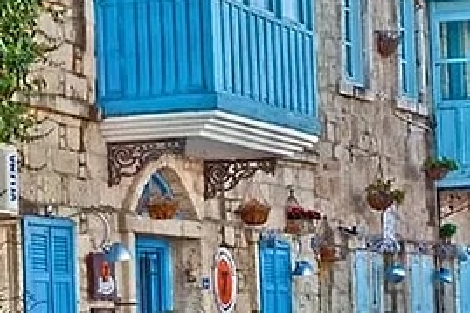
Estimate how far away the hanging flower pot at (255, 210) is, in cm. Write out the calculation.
Opposite edges: (235, 212), (270, 212)
True size ≈ 34.2 cm
Apparent size = 270 - 235 = 35 px
Focal length ≈ 2130 px
Distance = focal length · true size / apparent size = 2130 · 34.2 / 35 = 2081.3 cm
